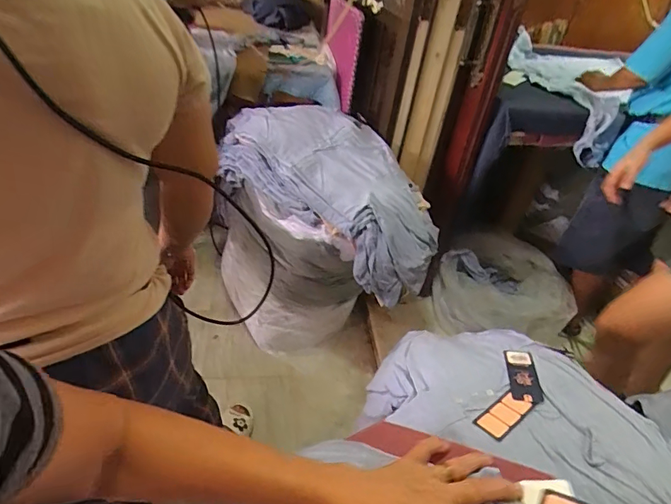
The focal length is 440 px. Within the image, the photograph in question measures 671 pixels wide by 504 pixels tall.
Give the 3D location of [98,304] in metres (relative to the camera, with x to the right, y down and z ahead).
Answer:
(-0.289, 0.063, 0.532)

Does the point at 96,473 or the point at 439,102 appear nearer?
the point at 96,473

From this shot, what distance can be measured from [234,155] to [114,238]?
38.97 inches

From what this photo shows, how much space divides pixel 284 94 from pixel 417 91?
20.60 inches

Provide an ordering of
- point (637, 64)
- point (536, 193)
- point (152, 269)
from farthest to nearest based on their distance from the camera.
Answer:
point (536, 193)
point (637, 64)
point (152, 269)

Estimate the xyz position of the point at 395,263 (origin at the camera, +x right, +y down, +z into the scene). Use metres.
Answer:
(0.169, 0.031, 1.236)

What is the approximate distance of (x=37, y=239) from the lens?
43.8 centimetres

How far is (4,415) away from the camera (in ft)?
0.703

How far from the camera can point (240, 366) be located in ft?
5.159

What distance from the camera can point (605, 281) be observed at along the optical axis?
1.612m

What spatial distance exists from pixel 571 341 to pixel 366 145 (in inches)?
45.71

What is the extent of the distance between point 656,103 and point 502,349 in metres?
1.018

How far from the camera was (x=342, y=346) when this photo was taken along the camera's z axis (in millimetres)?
1609

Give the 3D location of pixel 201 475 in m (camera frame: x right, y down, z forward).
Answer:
(-0.108, 0.181, 0.353)

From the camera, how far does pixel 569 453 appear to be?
588 millimetres

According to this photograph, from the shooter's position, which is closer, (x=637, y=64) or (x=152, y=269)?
(x=152, y=269)

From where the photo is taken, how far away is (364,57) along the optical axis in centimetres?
159.4

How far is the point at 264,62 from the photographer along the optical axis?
163.3 cm

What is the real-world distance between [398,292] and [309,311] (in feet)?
1.228

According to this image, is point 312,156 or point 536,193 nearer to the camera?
point 312,156

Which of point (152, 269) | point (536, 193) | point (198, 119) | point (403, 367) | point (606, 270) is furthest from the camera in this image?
point (536, 193)

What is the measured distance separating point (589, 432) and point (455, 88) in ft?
3.629

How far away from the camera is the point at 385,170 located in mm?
1350
